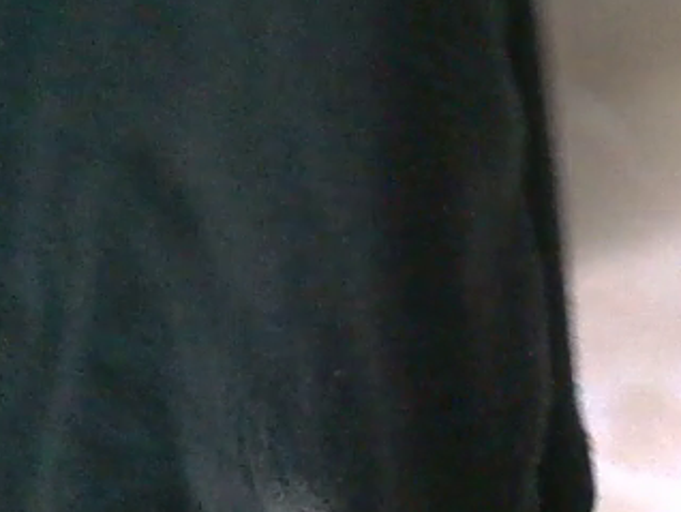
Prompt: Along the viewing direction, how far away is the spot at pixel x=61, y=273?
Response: about 227 millimetres

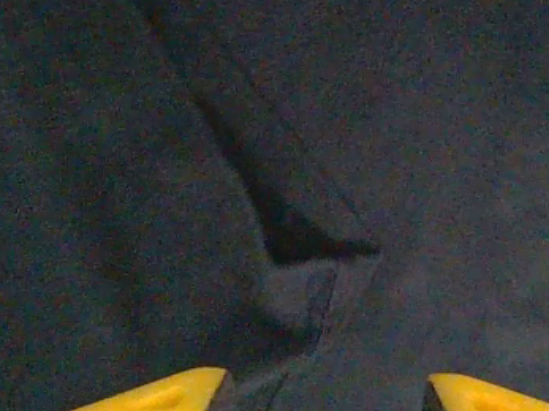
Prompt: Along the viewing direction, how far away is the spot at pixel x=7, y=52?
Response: about 140 millimetres

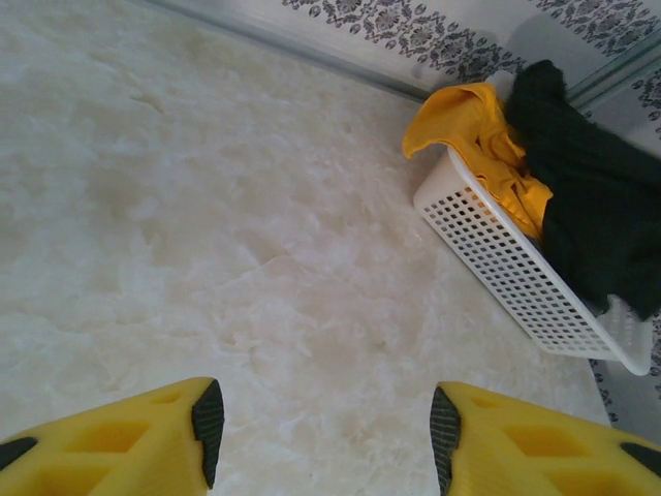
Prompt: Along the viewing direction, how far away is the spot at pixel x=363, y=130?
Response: about 504 millimetres

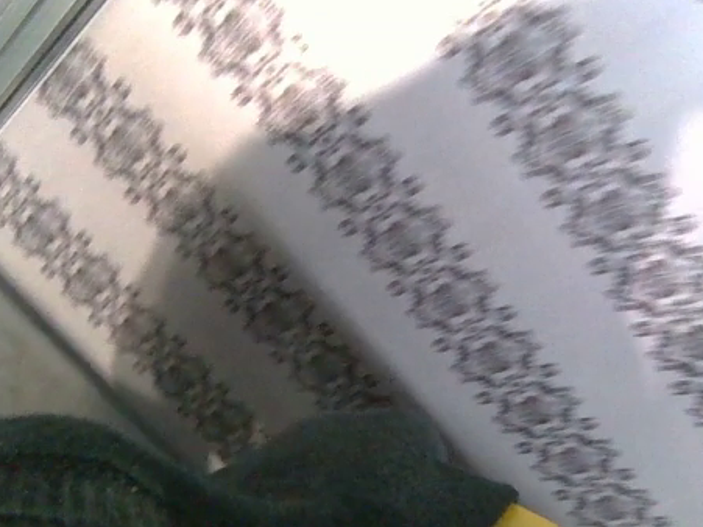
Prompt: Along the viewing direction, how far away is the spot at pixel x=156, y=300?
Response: about 542 millimetres

